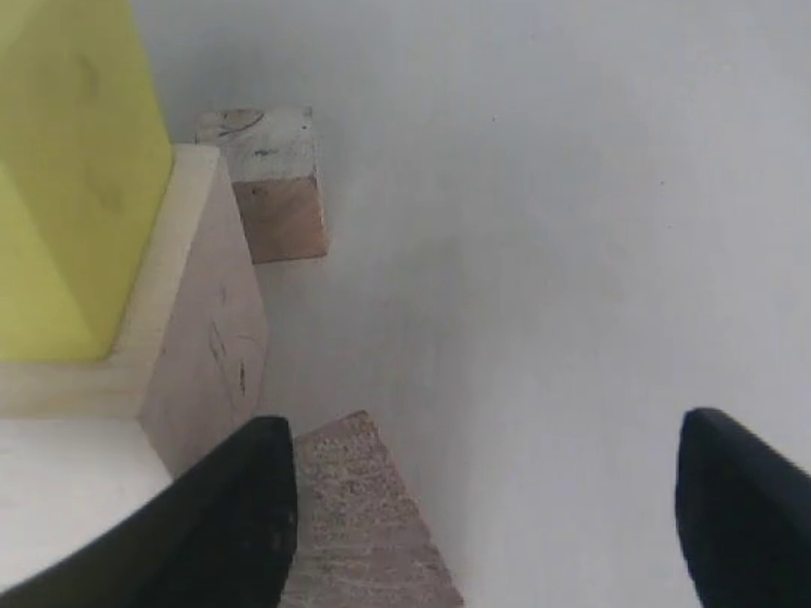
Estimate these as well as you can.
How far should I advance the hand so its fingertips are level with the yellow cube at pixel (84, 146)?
To be level with the yellow cube at pixel (84, 146), the gripper must still advance 3.4cm.
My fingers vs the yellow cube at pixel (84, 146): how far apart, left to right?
In the left-right direction, the yellow cube at pixel (84, 146) is displaced from the claw by 7.2cm to the left.
